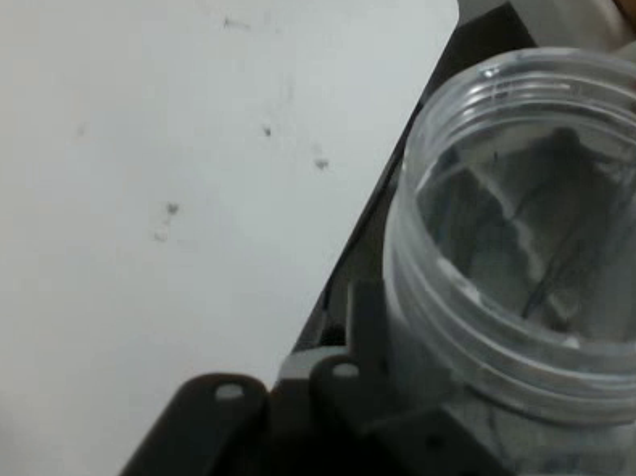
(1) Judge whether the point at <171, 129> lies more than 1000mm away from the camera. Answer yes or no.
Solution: No.
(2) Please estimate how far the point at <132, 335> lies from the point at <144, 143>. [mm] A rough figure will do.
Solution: 102mm.
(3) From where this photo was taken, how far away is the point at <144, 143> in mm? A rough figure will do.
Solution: 507mm.
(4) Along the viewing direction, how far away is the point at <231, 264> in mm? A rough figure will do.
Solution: 527mm.
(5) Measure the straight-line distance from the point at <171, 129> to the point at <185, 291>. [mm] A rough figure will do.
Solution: 90mm.
